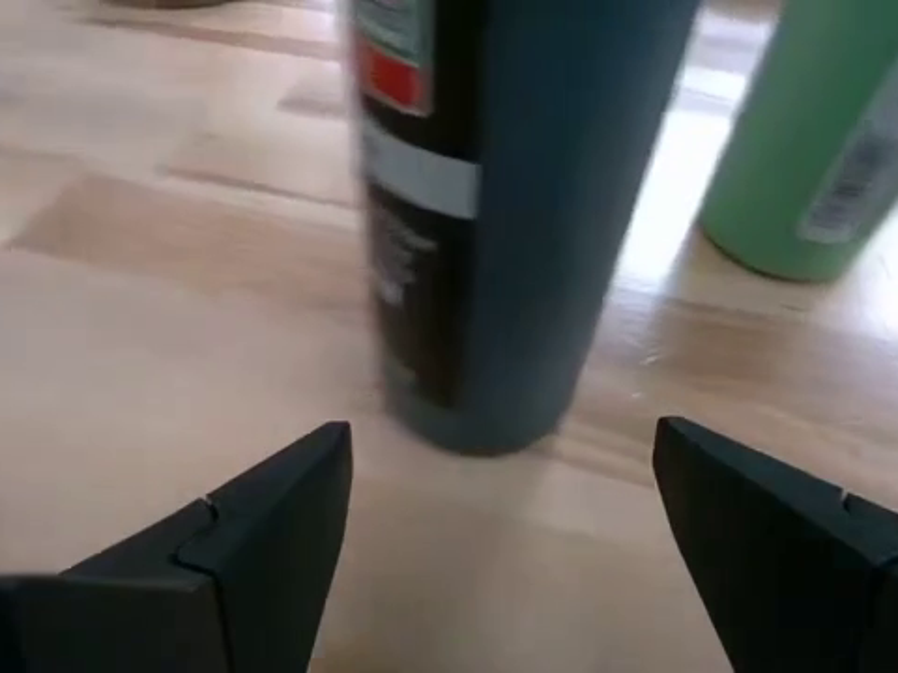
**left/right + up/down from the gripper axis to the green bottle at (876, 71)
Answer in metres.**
right: 0.081, up: 0.064

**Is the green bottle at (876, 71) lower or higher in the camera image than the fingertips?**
higher

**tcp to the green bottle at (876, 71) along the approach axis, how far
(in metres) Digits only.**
0.048

